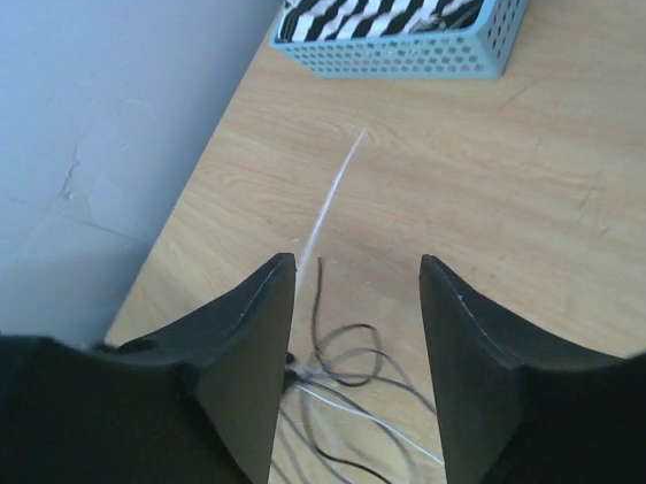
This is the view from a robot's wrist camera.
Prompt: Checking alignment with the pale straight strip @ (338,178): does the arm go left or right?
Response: Left.

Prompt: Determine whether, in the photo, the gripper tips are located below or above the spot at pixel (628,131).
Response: Below.

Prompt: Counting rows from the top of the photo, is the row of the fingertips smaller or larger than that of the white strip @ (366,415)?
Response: Smaller.

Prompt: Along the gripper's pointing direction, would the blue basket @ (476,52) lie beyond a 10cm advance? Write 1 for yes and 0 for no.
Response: 1

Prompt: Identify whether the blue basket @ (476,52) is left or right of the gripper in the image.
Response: Right.

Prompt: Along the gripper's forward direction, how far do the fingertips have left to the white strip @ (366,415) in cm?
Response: Roughly 3.5cm.

